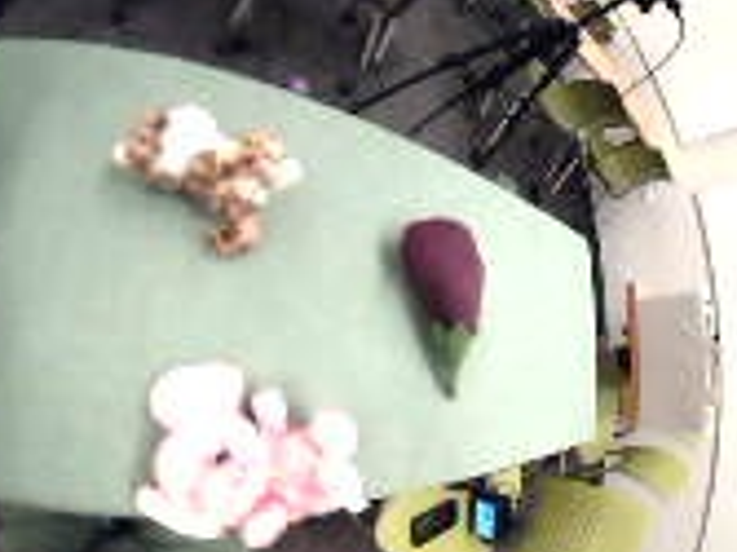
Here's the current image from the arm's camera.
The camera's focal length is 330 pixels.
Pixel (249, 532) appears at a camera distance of 7.4 in.
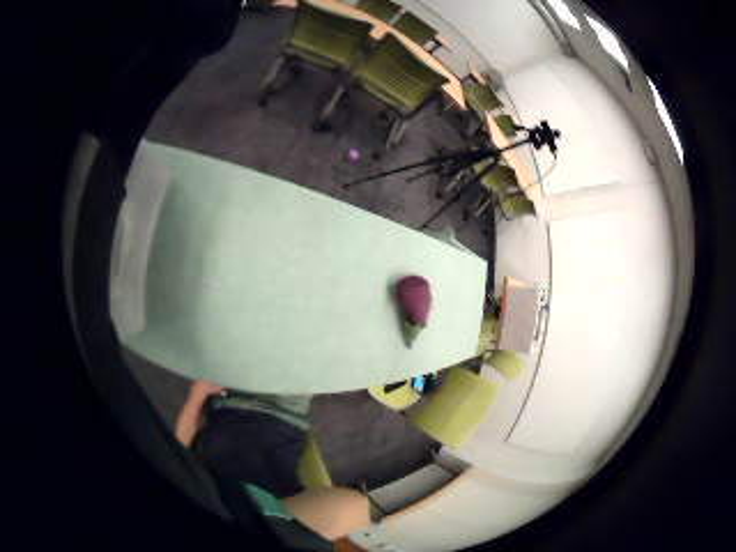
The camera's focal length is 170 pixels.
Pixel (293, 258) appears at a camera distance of 12.0 in.
